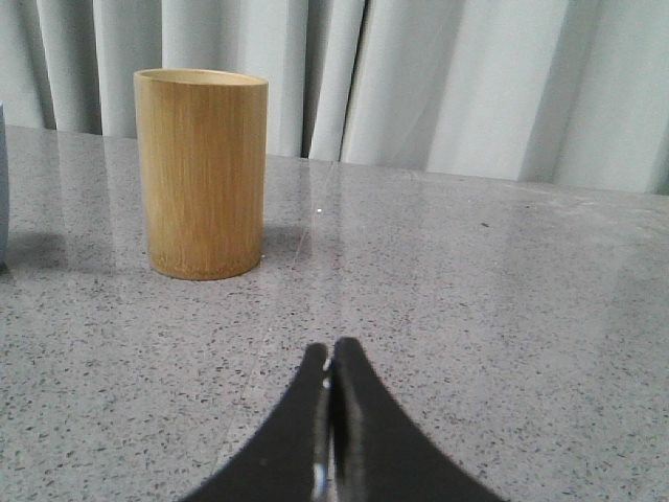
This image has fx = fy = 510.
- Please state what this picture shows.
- The picture shows a wood-like cylindrical cup on a speckled grey surface before a pale, folded backdrop, with dark gripper tips in the foreground.
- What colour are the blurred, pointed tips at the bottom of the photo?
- Mostly black.
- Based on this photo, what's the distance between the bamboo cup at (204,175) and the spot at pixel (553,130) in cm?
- around 51 centimeters
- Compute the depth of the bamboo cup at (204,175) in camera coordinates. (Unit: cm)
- around 32 centimeters
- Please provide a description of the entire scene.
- A light brown, wood-like cylindrical cup stands on a grey speckled surface, with part of a bluish-grey object visible at the left edge. Pale, curtain-like folds form the background. The blurred, dark tips of a gripper extend into view from the bottom.
